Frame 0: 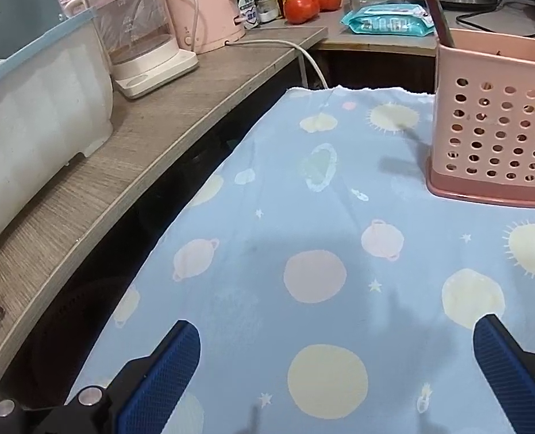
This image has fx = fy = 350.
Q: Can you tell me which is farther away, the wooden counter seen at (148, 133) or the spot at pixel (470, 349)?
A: wooden counter seen at (148, 133)
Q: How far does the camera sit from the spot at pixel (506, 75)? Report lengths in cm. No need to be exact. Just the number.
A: 20
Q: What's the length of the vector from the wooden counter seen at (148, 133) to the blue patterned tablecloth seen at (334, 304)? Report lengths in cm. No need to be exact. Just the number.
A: 32
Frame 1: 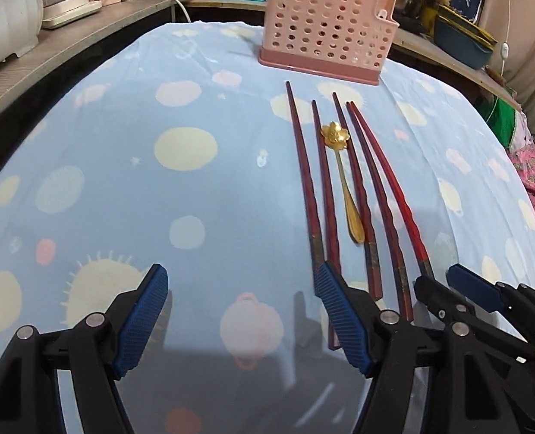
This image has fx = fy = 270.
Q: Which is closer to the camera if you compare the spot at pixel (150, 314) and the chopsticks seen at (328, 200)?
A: spot at pixel (150, 314)
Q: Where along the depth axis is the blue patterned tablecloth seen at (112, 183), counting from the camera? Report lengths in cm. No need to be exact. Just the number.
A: 18
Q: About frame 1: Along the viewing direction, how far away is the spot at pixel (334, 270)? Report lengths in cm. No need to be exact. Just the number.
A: 11
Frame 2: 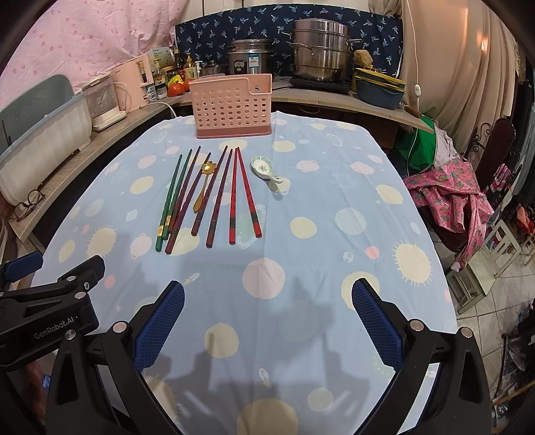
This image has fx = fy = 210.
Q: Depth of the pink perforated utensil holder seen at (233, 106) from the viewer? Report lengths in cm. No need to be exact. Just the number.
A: 41
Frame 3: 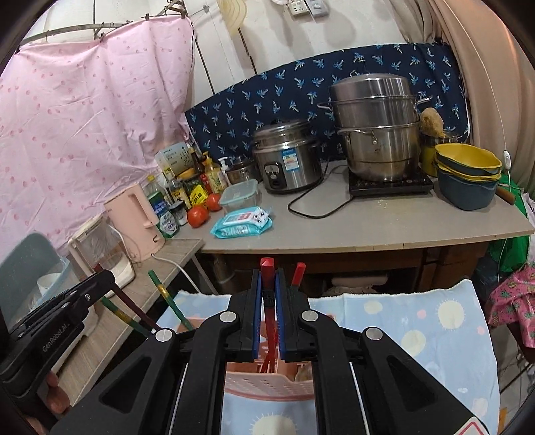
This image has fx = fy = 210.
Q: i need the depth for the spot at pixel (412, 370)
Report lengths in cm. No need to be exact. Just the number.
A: 4
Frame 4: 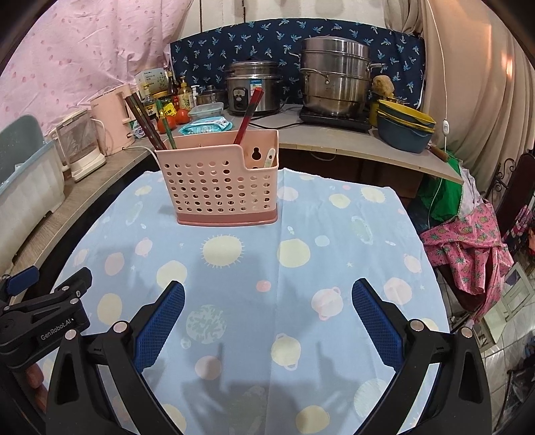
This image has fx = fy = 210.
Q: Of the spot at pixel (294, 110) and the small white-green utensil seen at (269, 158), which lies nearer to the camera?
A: small white-green utensil seen at (269, 158)
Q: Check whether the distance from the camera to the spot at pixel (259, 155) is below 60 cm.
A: Yes
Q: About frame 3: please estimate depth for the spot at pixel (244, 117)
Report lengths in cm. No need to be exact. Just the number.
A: 95
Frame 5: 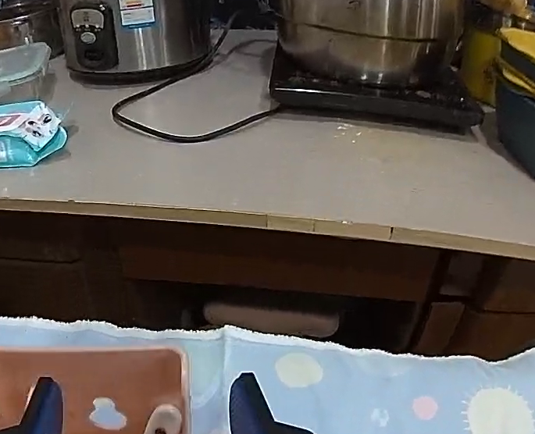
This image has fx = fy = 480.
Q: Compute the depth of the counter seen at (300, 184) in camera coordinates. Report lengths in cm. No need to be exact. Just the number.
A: 49
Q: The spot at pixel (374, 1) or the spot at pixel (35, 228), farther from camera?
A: spot at pixel (35, 228)
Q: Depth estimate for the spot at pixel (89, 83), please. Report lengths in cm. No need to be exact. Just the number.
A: 73
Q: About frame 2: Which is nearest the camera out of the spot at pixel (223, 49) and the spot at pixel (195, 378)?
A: spot at pixel (195, 378)
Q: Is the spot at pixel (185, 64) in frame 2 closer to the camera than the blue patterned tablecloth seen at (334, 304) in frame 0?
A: No
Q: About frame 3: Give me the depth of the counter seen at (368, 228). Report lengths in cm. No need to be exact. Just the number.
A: 48
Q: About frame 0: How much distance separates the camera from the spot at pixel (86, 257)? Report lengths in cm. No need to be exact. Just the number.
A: 32
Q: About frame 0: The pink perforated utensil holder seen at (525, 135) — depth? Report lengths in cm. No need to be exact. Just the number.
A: 23
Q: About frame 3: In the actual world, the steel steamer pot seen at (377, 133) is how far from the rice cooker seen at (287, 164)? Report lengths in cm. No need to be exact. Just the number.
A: 34
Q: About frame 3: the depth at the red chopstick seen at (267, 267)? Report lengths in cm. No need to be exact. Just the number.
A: 11
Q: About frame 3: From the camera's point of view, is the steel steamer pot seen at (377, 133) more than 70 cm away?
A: No
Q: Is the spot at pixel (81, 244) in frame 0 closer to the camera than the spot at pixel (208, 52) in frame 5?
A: Yes
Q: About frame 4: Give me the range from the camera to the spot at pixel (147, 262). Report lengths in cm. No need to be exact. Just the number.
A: 29
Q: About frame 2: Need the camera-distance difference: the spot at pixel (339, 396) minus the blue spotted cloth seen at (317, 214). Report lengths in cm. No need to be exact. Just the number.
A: -15
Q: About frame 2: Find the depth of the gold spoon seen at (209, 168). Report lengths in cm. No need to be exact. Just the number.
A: 34
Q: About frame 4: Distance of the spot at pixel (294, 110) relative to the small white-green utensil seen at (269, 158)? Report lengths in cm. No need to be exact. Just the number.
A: 77
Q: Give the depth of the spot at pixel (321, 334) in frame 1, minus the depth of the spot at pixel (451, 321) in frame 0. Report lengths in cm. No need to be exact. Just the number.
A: -7
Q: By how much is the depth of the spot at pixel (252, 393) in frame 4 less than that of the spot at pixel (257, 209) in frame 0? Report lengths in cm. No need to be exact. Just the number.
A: 17
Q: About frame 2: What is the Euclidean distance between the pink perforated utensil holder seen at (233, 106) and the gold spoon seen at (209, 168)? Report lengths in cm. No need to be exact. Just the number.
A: 18
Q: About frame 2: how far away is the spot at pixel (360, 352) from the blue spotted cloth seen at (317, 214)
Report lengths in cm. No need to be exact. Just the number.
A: 18
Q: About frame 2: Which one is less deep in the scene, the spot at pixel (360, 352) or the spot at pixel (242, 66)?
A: spot at pixel (360, 352)
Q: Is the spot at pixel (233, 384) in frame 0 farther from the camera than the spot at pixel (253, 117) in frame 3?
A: No
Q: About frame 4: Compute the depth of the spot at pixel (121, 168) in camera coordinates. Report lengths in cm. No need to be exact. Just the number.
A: 47
